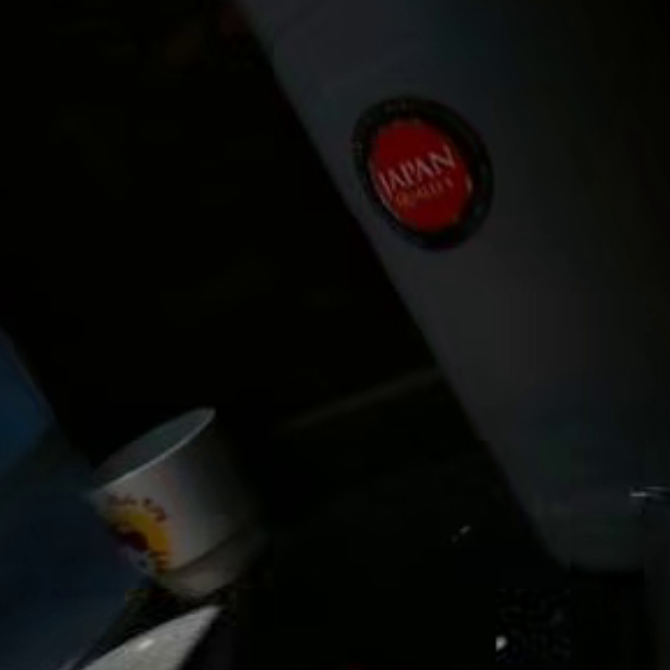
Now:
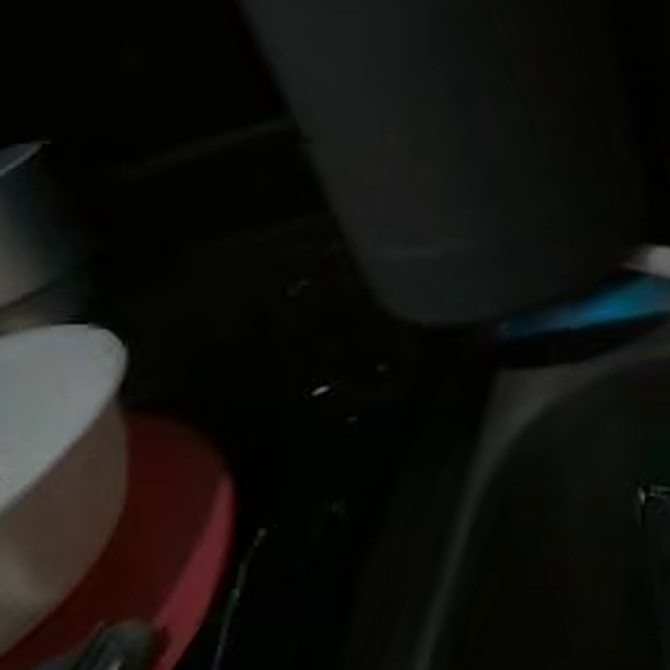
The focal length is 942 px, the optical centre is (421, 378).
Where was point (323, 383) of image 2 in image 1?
[502, 635]
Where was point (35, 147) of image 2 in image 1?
[209, 415]
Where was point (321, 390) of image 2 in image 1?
[501, 644]
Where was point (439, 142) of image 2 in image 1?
[596, 400]
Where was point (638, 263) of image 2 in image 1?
out of view
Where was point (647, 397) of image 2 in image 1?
out of view
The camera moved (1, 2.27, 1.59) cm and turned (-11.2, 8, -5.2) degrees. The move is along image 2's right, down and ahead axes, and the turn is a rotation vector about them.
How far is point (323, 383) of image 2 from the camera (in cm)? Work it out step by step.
Match in image 1: (502, 635)
Lens distortion: small
With the camera's turn undone = (502, 635) rotated by (11.2, -8, 5.2) degrees = (355, 445)
Shift in y = 445 − 383 = 62 px
Pixels from centre = 445 − 378 = 67 px
Depth = (focal length × move down − pixels from centre × move ahead) / shift = (942 × 2.27 − 67 × 1.59) / 62 = (2138.34 − 106.53) / 62 = 2031.81 / 62 = 32.8 cm
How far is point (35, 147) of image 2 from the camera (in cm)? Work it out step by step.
Match in image 1: (209, 415)
Lens distortion: small
With the camera's turn undone = (209, 415) rotated by (11.2, -8, 5.2) degrees = (67, 200)
Shift in y = 200 − 147 = 53 px
Pixels from centre = 200 − 378 = -178 px
Depth = (focal length × move down − pixels from centre × move ahead) / shift = (942 × 2.27 − (-178) × 1.59) / 53 = (2138.34 − (-283.02)) / 53 = 2421.36 / 53 = 45.7 cm
